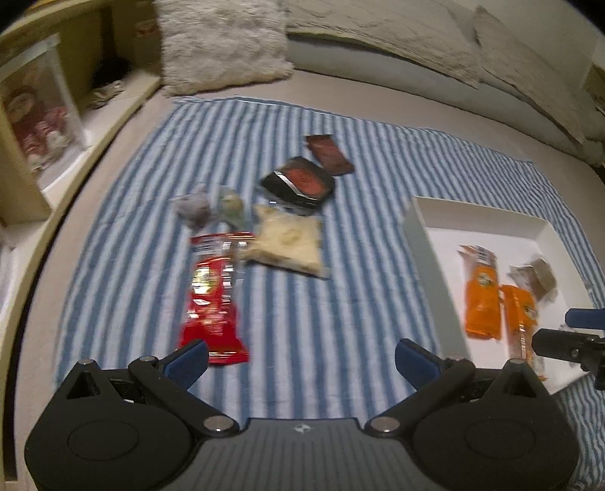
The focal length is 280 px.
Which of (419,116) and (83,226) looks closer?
(83,226)

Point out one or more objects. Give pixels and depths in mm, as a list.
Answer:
- small dark brown packet (329, 152): 408 mm
- blue-and-white striped cloth (310, 321): 260 mm
- red foil snack packet (212, 302): 227 mm
- fluffy grey pillow (223, 41): 426 mm
- pale cream packet (287, 241): 282 mm
- round black-and-red packet (298, 181): 333 mm

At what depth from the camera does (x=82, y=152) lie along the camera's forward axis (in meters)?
0.312

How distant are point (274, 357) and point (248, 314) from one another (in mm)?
47

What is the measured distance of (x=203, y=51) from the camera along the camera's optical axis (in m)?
0.424

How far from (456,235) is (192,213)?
351 millimetres

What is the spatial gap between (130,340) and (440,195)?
1.524ft

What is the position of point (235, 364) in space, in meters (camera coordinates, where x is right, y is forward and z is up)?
(-0.055, 0.227, -0.076)

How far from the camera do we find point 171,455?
0.150 ft

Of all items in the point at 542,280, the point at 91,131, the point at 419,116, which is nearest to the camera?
the point at 542,280

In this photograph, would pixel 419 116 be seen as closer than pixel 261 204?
No

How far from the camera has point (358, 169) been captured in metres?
0.410

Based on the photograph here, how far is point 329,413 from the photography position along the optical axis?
21.1 centimetres

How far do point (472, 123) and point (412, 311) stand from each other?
31.01 inches

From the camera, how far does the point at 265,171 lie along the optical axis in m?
0.363

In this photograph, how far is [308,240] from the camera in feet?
0.953

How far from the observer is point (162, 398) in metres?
0.068

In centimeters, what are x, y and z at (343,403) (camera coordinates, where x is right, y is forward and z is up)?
(3.5, 21.5, -10.7)
